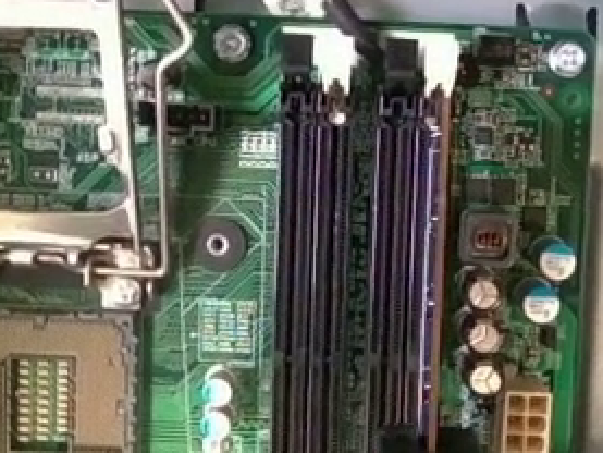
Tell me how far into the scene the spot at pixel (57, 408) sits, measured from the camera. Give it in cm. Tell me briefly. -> About 19.6 centimetres from the camera.
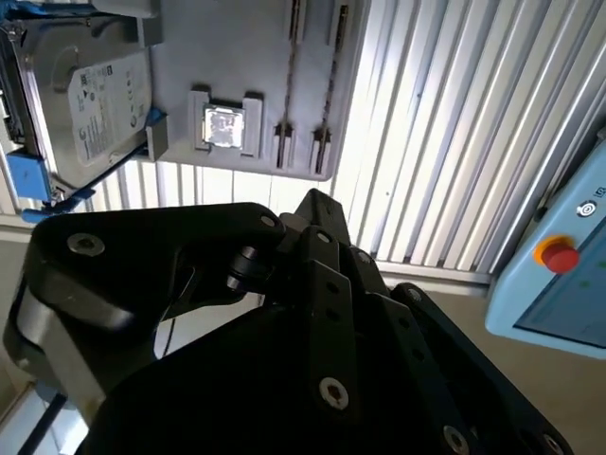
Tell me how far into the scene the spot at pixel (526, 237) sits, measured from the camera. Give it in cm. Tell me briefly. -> About 38.8 centimetres from the camera.
